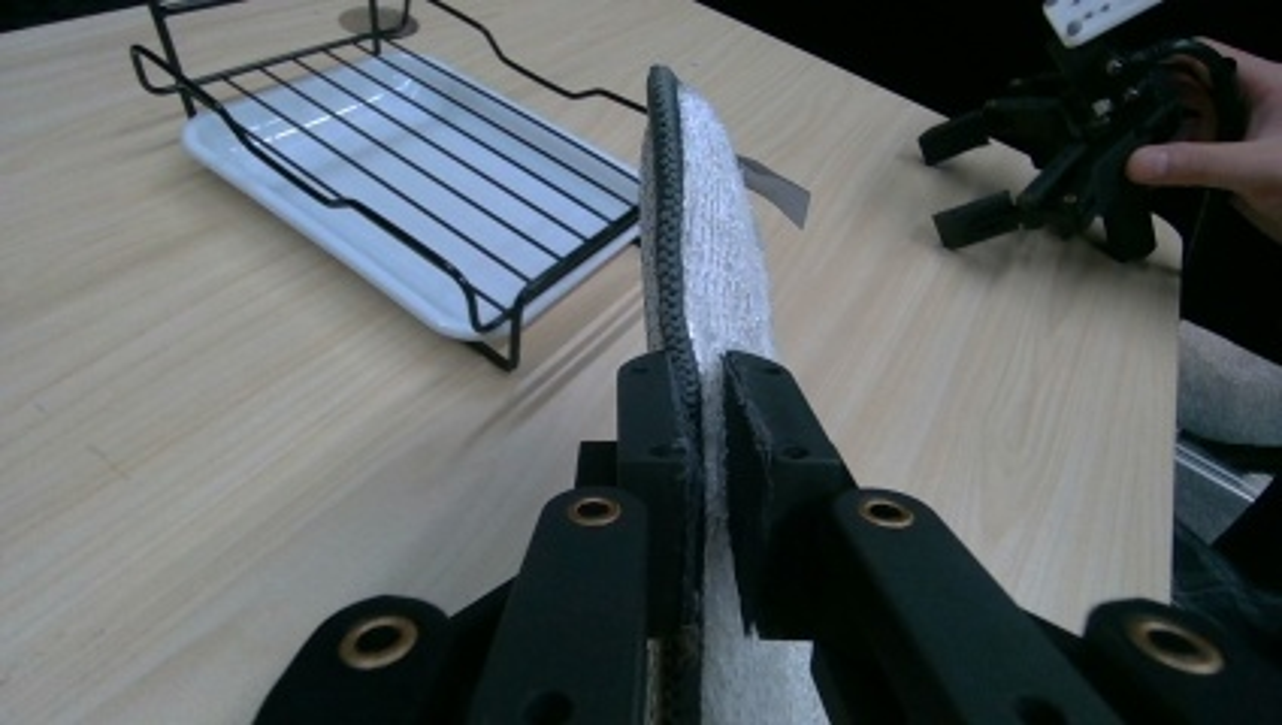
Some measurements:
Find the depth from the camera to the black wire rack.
311 millimeters
